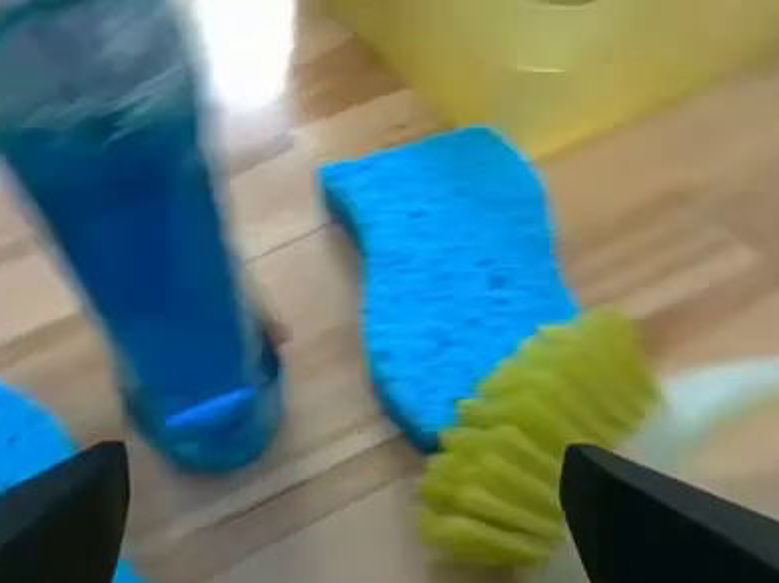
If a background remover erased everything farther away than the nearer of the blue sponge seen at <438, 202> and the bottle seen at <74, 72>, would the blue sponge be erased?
Yes
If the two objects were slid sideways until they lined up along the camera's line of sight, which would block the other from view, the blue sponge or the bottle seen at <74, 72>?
The bottle
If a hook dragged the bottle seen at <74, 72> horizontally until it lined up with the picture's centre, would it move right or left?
Right
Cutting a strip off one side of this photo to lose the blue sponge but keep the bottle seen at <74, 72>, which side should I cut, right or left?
Right
